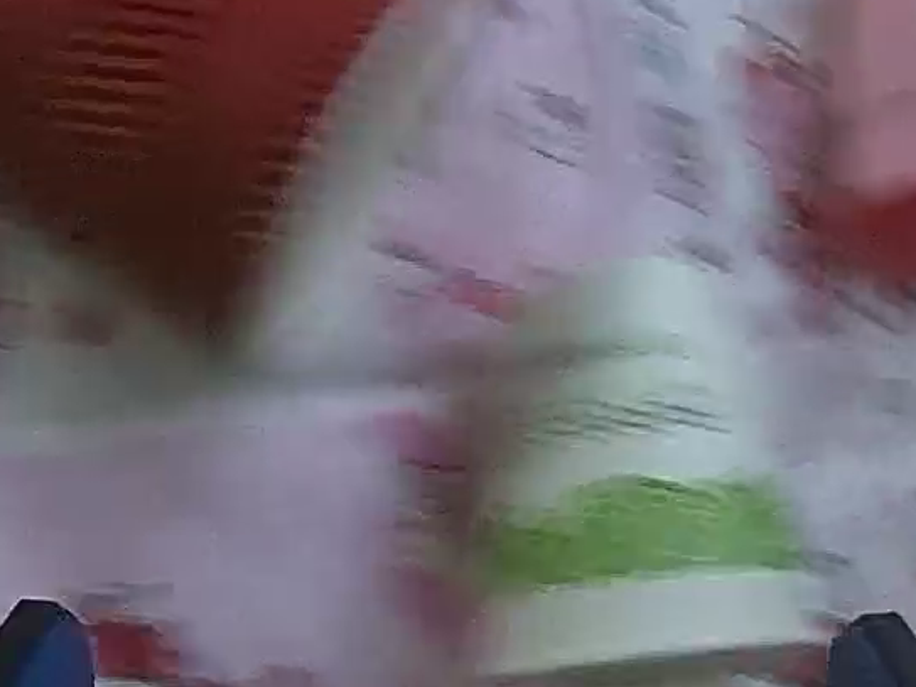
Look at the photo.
check: width of the white cup at pixel column 631, row 512 < 12 cm?
yes
